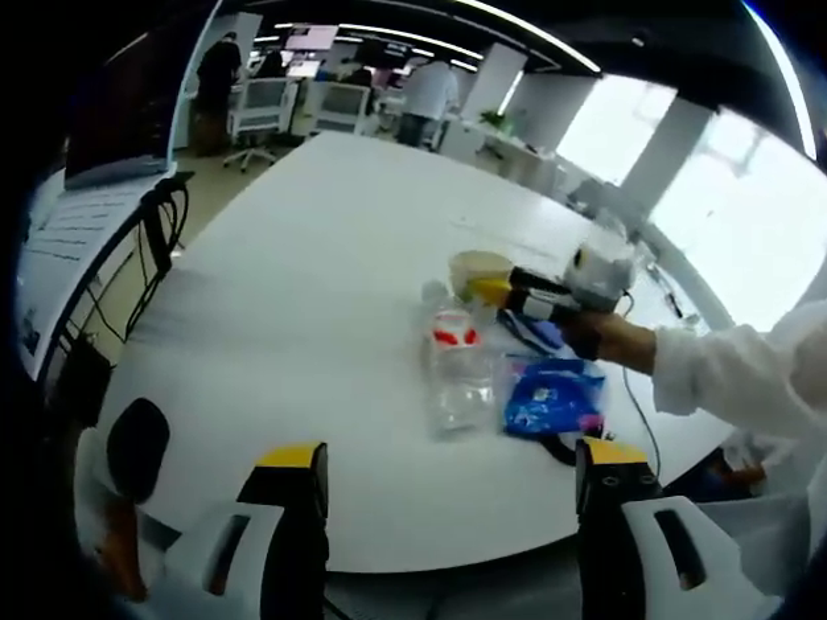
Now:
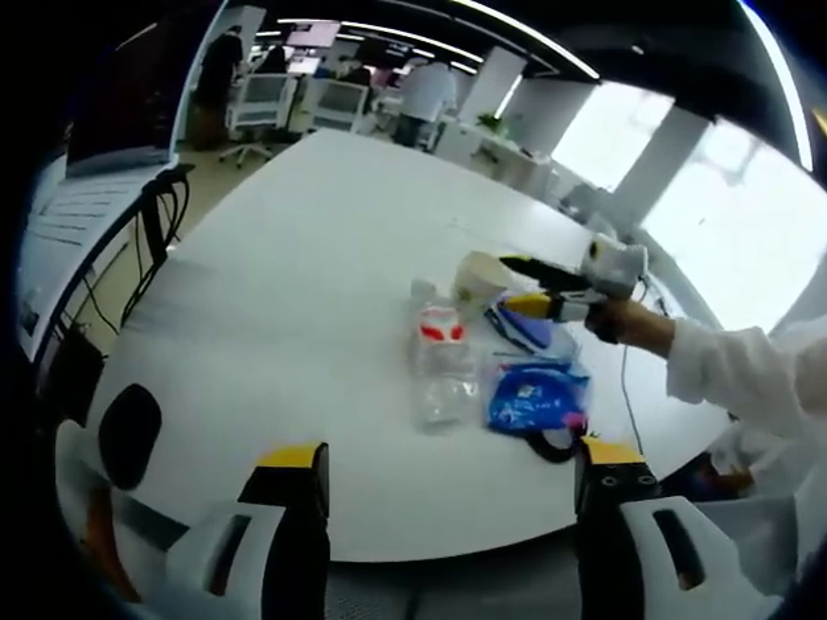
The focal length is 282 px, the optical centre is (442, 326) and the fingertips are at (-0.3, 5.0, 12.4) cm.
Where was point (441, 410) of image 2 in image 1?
[456, 417]
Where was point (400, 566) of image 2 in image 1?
[415, 576]
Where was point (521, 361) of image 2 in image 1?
[535, 363]
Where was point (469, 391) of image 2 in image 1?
[485, 397]
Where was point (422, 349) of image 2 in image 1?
[435, 355]
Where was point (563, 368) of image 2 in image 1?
[578, 369]
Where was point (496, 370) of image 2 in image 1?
[510, 374]
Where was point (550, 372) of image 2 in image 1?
[565, 373]
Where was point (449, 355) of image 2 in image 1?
[464, 360]
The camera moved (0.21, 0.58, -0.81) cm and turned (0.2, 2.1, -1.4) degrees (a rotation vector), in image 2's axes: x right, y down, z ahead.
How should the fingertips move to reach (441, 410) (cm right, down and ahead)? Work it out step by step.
Same point in image 1: (456, 417)
Lens distortion: small
Corrected for the turn = (456, 417) rotated by (-0.2, -2.1, 1.4) degrees = (443, 418)
Disparity in y = 418 - 410 = 8 px, too small to triangulate
Depth by eye ≈ 27.9 cm
Right of the camera ≈ 0.0 cm
Down from the camera ≈ 8.5 cm
Offset = (right, down, depth) - fingertips = (0.0, 8.5, 27.9) - (-0.3, 5.0, 12.4) = (0.3, 3.5, 15.5) cm
Between the fingers? no
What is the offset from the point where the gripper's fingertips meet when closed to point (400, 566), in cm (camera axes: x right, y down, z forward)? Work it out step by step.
Same point in image 1: (415, 576)
Lens distortion: too large to triangulate
Depth by eye ≈ 17.1 cm
Right of the camera ≈ -3.5 cm
Down from the camera ≈ 20.2 cm
Offset = (right, down, depth) - fingertips = (-3.5, 20.2, 17.1) - (-0.3, 5.0, 12.4) = (-3.2, 15.2, 4.7) cm
Between the fingers? no
